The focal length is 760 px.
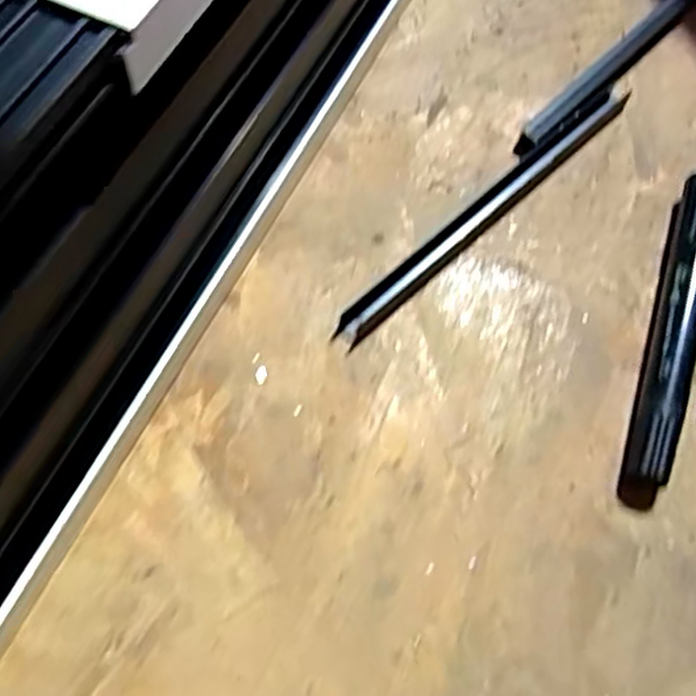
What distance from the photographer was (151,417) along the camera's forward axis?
0.905ft

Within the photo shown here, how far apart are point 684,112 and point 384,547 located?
0.837ft

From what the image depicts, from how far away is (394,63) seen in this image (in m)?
0.36

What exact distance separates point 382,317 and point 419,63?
14.0 centimetres

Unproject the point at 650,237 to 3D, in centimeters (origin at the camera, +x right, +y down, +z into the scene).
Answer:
(13.0, -4.7, 32.6)

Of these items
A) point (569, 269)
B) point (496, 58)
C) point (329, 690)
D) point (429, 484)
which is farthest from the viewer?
point (496, 58)

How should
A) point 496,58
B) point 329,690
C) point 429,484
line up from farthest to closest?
point 496,58 > point 429,484 > point 329,690

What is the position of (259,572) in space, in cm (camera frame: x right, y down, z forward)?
(-2.9, 7.5, 25.3)

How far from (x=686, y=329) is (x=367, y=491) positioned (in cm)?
13.5

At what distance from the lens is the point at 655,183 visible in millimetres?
340

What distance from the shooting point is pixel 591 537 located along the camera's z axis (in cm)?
26.3

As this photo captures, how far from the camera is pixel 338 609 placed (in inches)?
9.76

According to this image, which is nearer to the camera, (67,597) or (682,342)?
(67,597)

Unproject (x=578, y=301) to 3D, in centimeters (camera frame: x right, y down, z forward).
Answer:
(9.4, -1.9, 30.9)

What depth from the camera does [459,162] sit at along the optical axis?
0.34m

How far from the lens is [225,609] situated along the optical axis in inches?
9.74

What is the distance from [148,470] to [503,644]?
0.13 metres

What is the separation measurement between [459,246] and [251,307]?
90 millimetres

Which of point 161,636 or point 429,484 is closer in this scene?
point 161,636

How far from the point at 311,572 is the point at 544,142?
0.21m

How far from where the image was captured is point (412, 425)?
10.97 inches

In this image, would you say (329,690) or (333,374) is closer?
(329,690)

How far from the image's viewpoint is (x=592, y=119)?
352mm
